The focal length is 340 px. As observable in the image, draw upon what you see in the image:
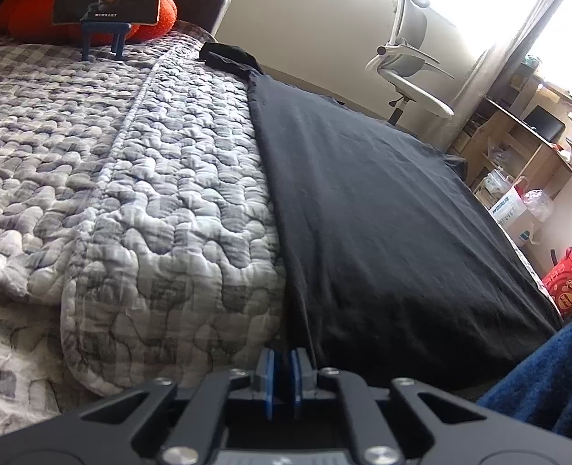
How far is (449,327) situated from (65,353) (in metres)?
0.266

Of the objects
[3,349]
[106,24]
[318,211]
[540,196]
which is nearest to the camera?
[3,349]

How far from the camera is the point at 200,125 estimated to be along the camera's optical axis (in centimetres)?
30.3

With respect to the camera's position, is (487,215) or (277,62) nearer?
(487,215)

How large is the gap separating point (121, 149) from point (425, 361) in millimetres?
282

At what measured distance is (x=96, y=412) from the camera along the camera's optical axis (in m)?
0.066

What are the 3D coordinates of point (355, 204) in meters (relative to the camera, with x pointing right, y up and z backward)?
(0.062, 0.025, -0.300)

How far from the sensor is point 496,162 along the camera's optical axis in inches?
85.58

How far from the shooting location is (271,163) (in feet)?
0.924

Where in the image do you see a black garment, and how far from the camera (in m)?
[377,210], 0.312 m

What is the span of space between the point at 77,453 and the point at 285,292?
0.158 meters

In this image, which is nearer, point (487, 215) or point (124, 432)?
point (124, 432)

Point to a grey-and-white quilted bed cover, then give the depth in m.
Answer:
(176, 210), 0.202 m

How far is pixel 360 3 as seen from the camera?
1.942 metres

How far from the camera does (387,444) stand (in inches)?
2.30

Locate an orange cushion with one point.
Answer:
(33, 14)

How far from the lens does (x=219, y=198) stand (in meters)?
0.226

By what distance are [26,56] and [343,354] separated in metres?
0.524

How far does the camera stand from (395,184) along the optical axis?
0.391 m

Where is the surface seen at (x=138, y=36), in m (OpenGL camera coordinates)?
(-0.264, 0.371, -0.518)
